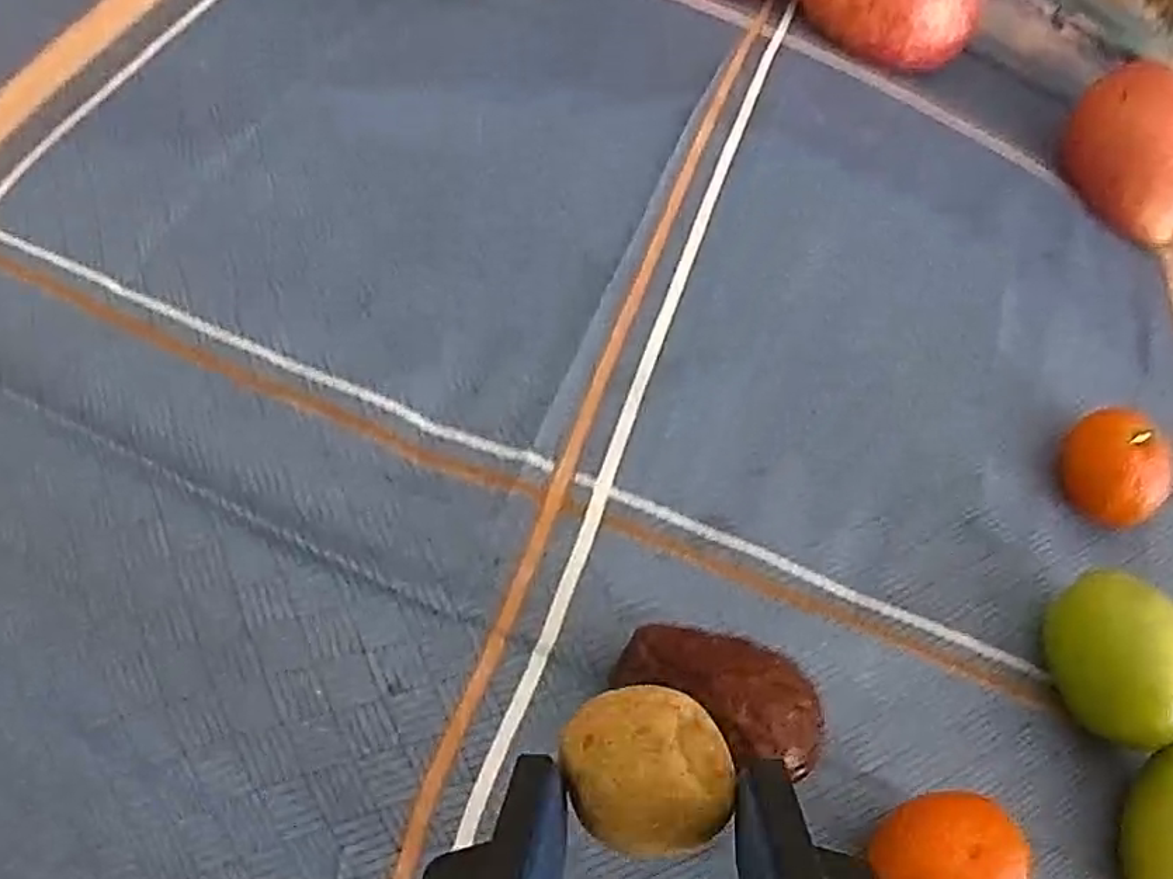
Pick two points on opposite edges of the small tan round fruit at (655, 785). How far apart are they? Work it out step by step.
Real size: about 2.6 cm
Edge pixels: (620, 688), (679, 852)
Size in pixels = sqrt((679 - 620)^2 + (852 - 688)^2) = 174 px
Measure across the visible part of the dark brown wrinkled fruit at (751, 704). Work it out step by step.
Real size: about 4.5 cm
Edge pixels: (635, 630), (820, 749)
Size in pixels = sqrt((820 - 635)^2 + (749 - 630)^2) = 220 px
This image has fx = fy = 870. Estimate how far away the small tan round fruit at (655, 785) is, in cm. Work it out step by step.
Distance from the camera = focal length * real size / size in pixels = 870 * 2.6 / 174 = 13.0 cm
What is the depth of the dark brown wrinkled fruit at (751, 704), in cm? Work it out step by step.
Distance from the camera = focal length * real size / size in pixels = 870 * 4.5 / 220 = 17.8 cm
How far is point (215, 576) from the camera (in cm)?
17.2
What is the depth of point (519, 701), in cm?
18.0
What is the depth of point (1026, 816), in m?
0.200
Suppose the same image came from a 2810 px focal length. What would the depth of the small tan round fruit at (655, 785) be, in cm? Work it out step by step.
Distance from the camera = focal length * real size / size in pixels = 2810 * 2.6 / 174 = 42.0 cm
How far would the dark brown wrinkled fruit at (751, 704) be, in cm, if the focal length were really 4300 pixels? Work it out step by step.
Distance from the camera = focal length * real size / size in pixels = 4300 * 4.5 / 220 = 88.0 cm
